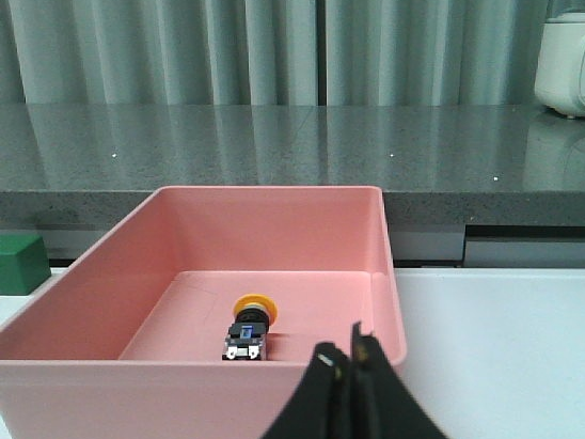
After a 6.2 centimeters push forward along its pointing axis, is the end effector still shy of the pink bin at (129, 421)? yes
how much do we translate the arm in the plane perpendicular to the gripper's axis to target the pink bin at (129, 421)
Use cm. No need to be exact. Just 12 centimeters left and 13 centimeters down.
